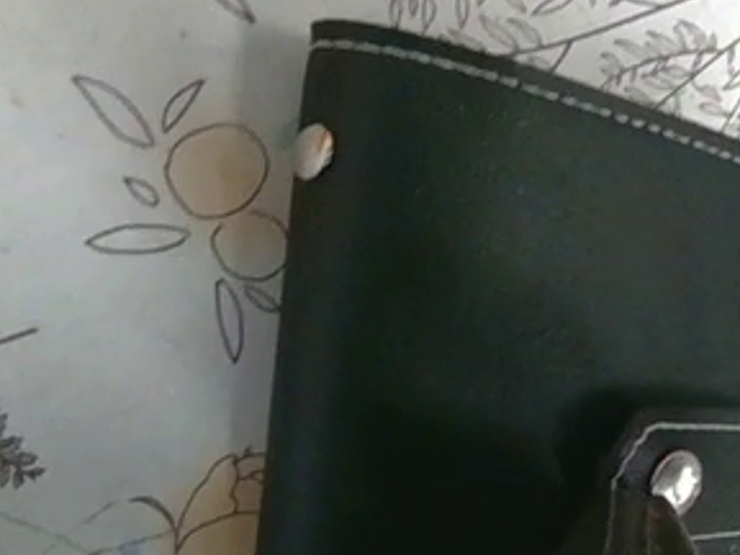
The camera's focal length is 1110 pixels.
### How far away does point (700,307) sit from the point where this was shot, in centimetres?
Depth: 16 centimetres.

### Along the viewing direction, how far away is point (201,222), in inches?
Looks like 6 inches.

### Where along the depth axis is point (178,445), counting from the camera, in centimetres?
The camera is 14 centimetres from point (178,445).

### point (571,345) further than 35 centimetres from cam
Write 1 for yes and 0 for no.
0

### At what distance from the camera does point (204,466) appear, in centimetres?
It's 14 centimetres away.

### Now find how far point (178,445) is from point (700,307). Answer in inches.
About 3 inches, straight-line.

